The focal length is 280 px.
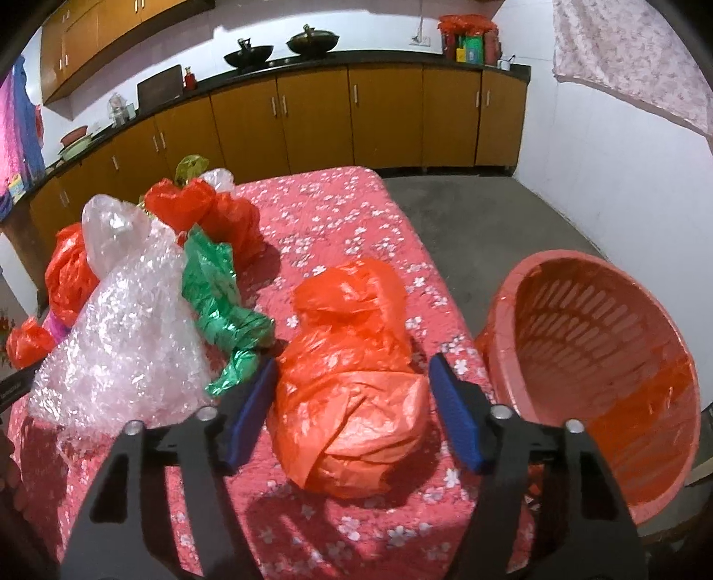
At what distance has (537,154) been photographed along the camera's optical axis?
132.8cm

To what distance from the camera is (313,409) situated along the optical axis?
9.0cm

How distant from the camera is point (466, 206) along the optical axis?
1328 mm

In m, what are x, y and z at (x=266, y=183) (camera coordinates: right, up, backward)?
(-0.140, 0.169, -0.390)

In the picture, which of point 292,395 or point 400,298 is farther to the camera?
point 400,298

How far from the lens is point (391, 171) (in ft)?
5.356

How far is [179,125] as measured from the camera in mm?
1120

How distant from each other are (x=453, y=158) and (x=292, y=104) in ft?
3.419

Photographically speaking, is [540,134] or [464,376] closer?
[464,376]

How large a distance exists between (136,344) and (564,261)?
36.5 cm

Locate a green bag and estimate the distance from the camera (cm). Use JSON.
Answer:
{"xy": [222, 307], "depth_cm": 14.9}

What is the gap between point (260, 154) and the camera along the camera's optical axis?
1384 millimetres

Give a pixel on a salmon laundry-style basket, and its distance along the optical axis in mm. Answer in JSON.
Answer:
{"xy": [503, 338], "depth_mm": 162}

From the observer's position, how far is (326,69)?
42.91 inches

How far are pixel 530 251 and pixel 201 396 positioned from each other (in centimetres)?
128.0

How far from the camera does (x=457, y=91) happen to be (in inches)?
47.82

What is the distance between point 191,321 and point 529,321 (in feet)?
1.088

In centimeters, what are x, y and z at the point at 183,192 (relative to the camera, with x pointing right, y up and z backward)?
(-12.5, 7.2, -16.1)

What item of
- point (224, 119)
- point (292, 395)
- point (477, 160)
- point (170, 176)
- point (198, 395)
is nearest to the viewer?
point (292, 395)
